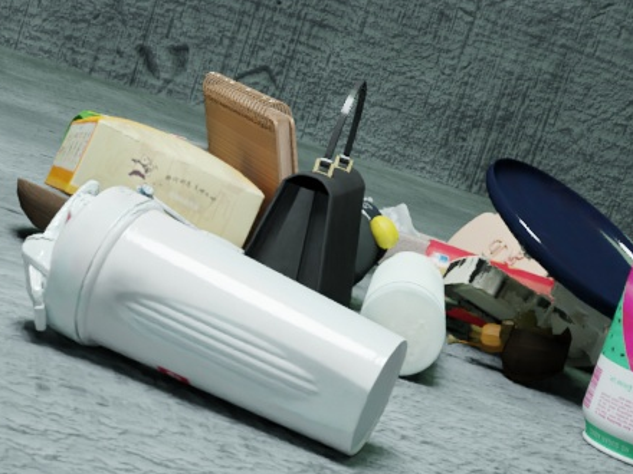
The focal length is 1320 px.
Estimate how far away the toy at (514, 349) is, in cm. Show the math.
Edges: (446, 309), (563, 369)
Real size across the view ~ 11.0 cm
Size in the image = sqrt((563 - 446)**2 + (369 - 309)**2) = 131 px
Distance = focal length * real size / size in the image = 1320 * 11.0 / 131 = 110.8 cm
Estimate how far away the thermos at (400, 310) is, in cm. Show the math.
Edges: (404, 251), (404, 377)
Real size across the view ~ 10.1 cm
Size in the image = 377 - 251 = 126 px
Distance = focal length * real size / size in the image = 1320 * 10.1 / 126 = 105.8 cm
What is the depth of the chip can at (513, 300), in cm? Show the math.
Edges: (427, 255), (609, 322)
Real size across the view ~ 18.8 cm
Size in the image = sqrt((609 - 427)**2 + (322 - 255)**2) = 194 px
Distance = focal length * real size / size in the image = 1320 * 18.8 / 194 = 127.9 cm
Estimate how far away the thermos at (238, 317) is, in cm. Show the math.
Edges: (27, 237), (394, 388)
Real size across the view ~ 22.6 cm
Size in the image = sqrt((394 - 27)**2 + (388 - 237)**2) = 397 px
Distance = focal length * real size / size in the image = 1320 * 22.6 / 397 = 75.1 cm
